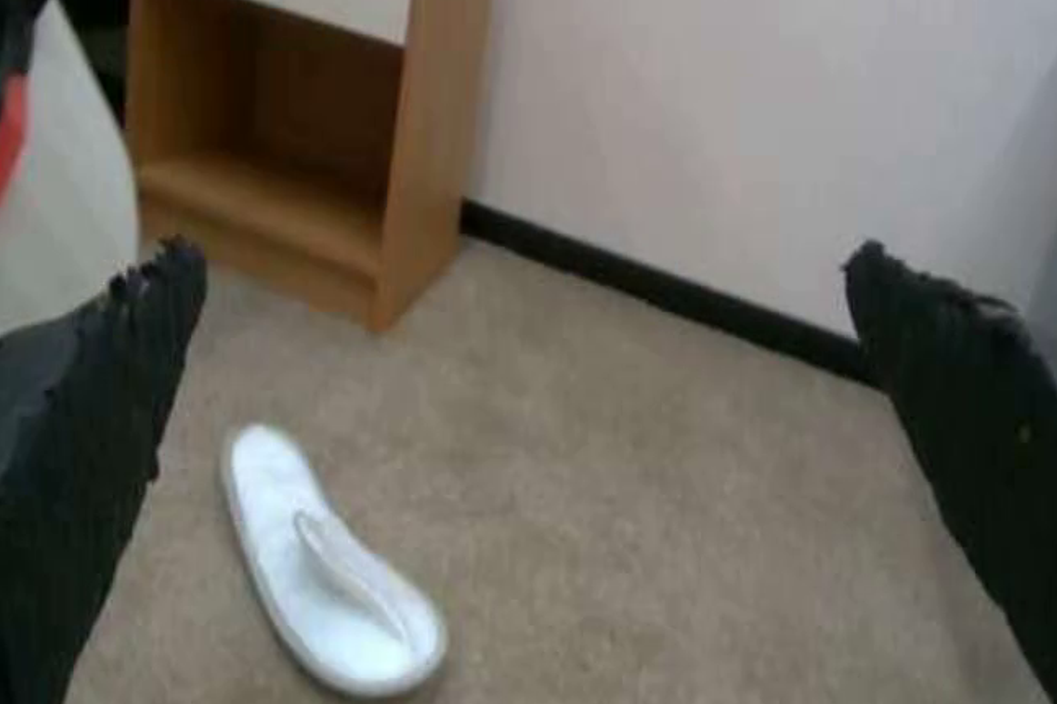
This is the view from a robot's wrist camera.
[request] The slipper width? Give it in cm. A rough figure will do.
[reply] ~9 cm
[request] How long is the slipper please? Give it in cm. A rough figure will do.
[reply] ~24 cm
